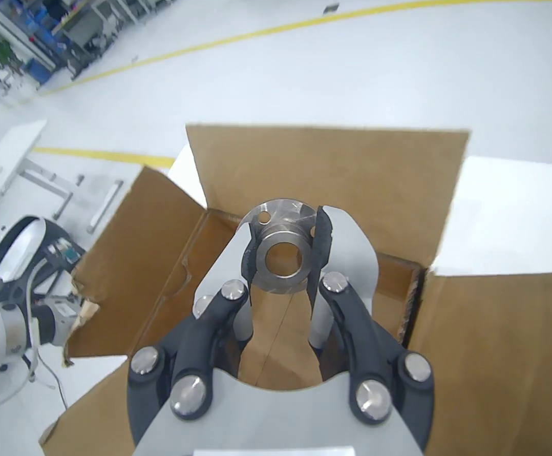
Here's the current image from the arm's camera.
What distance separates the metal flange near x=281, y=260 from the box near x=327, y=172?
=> 13.2 centimeters
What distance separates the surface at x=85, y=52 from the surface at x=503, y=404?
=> 580.0 centimeters
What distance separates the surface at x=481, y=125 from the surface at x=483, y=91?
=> 21.6 centimeters
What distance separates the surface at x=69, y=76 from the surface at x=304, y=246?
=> 599.9 centimeters
